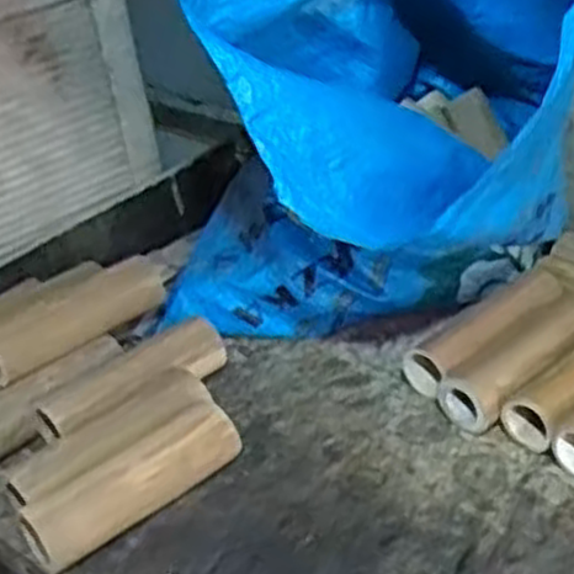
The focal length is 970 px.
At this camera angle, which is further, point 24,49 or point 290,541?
point 24,49

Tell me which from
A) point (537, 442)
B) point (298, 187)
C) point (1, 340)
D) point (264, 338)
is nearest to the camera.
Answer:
point (298, 187)

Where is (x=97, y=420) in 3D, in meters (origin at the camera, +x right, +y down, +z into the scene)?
(-0.163, 0.115, 0.855)

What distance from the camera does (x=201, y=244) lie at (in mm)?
1059

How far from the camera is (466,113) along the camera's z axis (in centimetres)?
106.3

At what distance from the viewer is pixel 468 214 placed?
2.429 feet

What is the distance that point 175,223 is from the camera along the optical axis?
122.8 cm

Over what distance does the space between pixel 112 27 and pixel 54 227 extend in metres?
0.240

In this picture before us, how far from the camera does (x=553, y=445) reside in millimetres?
778

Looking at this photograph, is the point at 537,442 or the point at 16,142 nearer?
the point at 537,442

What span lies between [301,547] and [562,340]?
30.2 cm

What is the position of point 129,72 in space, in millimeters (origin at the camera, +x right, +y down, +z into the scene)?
(-184, -253, 1154)

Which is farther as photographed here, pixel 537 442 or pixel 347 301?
pixel 347 301

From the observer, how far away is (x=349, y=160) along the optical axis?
763 mm

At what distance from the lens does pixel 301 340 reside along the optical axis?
101.3 centimetres

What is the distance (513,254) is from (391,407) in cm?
21.5

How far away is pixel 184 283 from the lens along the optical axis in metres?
1.040

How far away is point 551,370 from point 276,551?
0.281 metres

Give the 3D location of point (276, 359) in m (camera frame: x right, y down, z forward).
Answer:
(-0.010, 0.073, 0.988)

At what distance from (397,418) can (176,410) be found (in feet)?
0.645

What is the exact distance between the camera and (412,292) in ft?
3.223

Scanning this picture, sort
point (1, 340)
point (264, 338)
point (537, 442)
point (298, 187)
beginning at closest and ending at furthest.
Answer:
point (298, 187), point (537, 442), point (1, 340), point (264, 338)

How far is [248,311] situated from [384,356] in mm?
152
